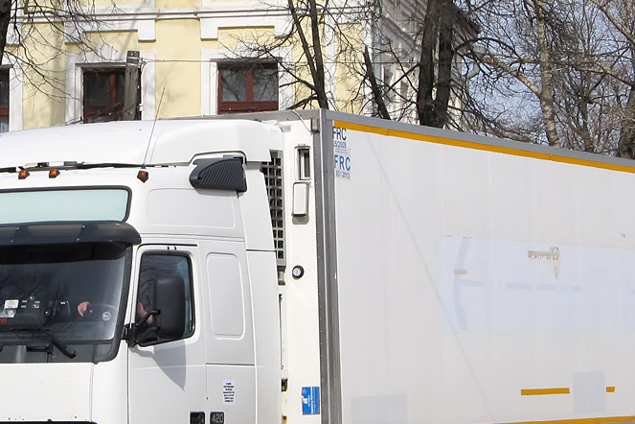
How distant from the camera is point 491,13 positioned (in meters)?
22.4

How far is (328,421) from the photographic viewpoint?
11.7 m

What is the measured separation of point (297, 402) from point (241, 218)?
1521 millimetres

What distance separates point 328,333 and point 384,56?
14423 mm

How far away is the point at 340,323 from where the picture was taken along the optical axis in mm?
11888

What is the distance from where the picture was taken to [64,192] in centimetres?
1073

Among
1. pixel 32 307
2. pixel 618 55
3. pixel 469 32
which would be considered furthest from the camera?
pixel 618 55

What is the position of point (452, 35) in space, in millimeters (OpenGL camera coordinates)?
(1998, 2616, -22541)

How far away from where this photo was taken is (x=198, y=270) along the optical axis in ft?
36.0

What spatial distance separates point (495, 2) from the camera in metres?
22.3

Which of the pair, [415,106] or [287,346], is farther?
[415,106]

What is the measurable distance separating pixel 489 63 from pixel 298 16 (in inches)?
122

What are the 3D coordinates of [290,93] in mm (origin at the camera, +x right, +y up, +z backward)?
(-445, 1955, -25041)

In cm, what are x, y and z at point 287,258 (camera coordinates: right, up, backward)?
(-23, -37, -1190)

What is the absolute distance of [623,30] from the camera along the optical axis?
3196 cm

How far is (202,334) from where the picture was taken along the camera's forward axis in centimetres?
1091

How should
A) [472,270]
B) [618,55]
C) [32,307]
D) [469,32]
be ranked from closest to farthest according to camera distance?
[32,307]
[472,270]
[469,32]
[618,55]

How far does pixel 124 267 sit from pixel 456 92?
13.7m

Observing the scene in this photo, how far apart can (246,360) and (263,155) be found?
166 centimetres

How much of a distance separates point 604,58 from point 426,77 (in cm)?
807

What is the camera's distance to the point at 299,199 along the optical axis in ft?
39.1

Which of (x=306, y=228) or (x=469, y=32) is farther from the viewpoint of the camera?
(x=469, y=32)
